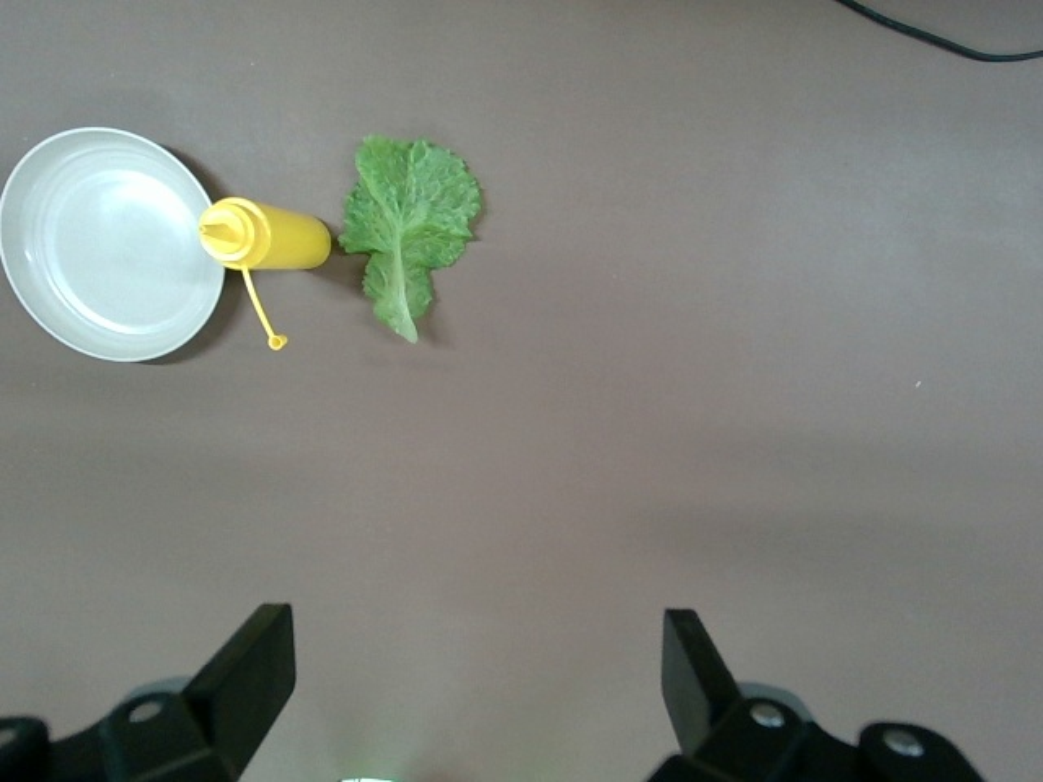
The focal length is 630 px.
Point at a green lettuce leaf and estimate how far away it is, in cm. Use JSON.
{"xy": [414, 202], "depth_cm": 53.8}
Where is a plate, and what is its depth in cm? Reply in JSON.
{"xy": [106, 261], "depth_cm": 56.5}
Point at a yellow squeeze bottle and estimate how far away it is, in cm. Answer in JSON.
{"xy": [248, 235], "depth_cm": 41.6}
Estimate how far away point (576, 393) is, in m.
0.58
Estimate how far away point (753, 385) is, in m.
0.57
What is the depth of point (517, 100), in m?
0.53
